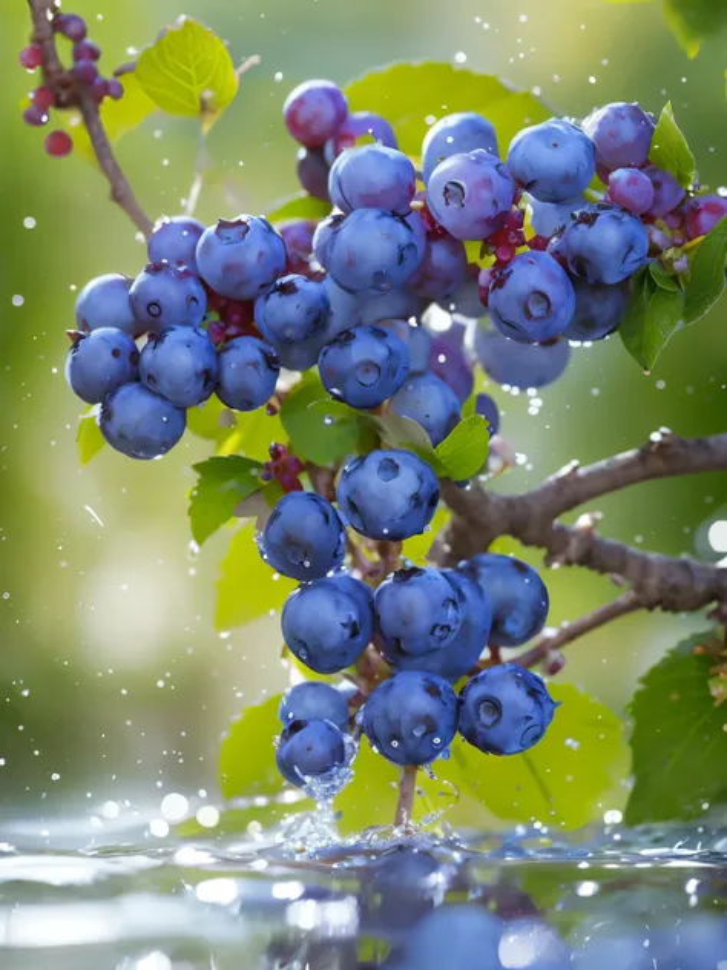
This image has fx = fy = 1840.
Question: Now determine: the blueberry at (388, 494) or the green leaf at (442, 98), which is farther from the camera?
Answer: Between the blueberry at (388, 494) and the green leaf at (442, 98), the more distant from the lens is the green leaf.

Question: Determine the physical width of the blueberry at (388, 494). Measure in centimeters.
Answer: A grasp on the blueberry at (388, 494) requires a jaw opening of about 1.3 cm.

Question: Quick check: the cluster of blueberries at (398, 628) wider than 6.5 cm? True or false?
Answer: false

